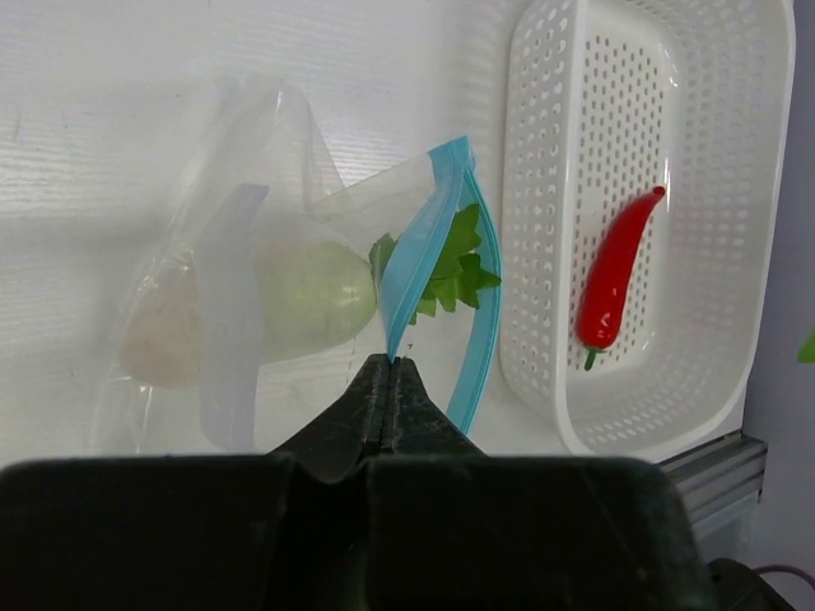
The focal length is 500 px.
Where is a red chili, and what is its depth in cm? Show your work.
Position in the image: (618, 267)
Opposite edges: (588, 349), (639, 196)
Size in pixels = √((639 - 588)² + (349 - 196)²) = 161 px
True size ≈ 13.9 cm
Depth = focal length × true size / size in pixels = 500 × 13.9 / 161 = 43.2 cm
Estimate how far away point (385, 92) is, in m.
0.30
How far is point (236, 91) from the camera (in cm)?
26.1
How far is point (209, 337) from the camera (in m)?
0.27
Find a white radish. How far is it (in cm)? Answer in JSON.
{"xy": [312, 299], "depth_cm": 29.5}
